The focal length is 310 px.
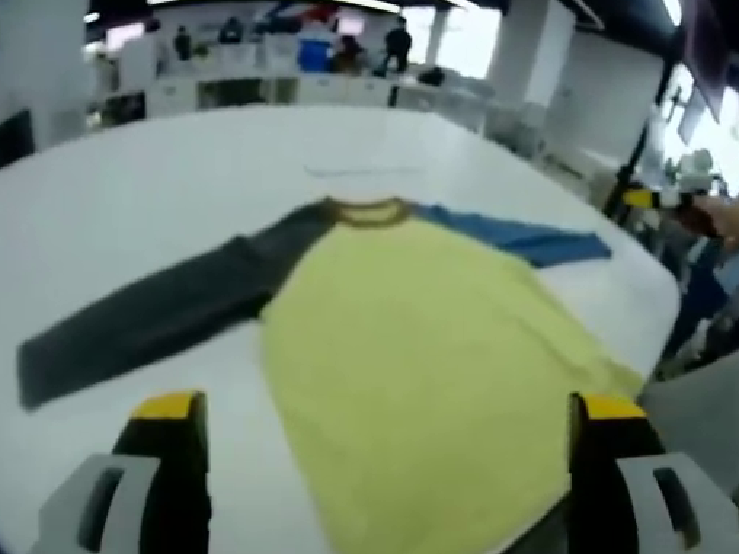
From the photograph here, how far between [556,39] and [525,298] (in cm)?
476.3

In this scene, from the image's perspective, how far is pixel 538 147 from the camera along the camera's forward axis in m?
2.828

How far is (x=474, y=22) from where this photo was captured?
436.4 cm

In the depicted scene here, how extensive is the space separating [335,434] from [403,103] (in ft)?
11.581

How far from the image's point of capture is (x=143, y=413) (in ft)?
0.250

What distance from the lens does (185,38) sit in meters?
4.079

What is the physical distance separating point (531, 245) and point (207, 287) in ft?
1.540

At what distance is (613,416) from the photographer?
0.234 feet

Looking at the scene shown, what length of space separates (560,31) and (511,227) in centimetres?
469.2

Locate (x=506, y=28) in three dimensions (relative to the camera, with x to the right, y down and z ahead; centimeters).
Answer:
(195.3, -361.1, 307.2)

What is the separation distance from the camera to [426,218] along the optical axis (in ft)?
1.502

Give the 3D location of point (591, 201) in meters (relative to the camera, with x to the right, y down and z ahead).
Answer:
(1.670, -0.560, 1.849)

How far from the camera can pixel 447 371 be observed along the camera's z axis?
26.1 centimetres

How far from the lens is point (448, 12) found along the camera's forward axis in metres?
4.788

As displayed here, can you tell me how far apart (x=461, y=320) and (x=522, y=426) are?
12.9cm

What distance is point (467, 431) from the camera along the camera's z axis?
0.218 meters

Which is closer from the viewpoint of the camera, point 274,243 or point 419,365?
point 419,365

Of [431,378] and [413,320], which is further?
[413,320]

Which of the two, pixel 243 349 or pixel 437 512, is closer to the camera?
pixel 437 512

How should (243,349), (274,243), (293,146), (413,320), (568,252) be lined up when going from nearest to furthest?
1. (243,349)
2. (413,320)
3. (274,243)
4. (568,252)
5. (293,146)

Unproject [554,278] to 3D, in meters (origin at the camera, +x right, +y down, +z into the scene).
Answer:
(0.275, 0.004, 0.401)

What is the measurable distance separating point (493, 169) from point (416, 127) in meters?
0.338

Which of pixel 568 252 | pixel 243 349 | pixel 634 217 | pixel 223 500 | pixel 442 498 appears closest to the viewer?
pixel 223 500
